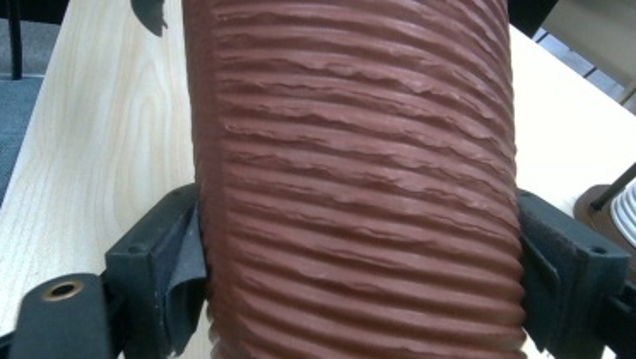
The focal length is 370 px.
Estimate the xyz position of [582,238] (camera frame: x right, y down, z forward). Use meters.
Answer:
(0.048, 0.011, 0.068)

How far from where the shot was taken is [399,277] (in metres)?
0.055

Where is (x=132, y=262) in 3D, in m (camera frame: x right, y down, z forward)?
(-0.031, 0.014, 0.061)

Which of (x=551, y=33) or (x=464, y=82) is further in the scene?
(x=551, y=33)

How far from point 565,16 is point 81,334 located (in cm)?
202.4

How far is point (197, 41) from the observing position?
0.222ft

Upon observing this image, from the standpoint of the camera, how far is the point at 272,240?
5.8cm

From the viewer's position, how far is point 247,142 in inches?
2.35

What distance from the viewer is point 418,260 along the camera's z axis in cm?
5.6

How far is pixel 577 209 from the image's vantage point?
0.275 metres

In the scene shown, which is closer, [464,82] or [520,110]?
[464,82]

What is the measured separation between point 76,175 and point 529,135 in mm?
362

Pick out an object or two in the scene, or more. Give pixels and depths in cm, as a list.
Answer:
- brown cup (353, 185): 5.6 cm

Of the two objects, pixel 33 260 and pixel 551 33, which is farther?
pixel 551 33

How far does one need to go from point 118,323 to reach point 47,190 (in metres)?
0.167

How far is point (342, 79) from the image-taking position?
0.057 m

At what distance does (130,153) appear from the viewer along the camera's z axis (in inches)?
8.60

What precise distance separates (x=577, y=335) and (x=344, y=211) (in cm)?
5.0
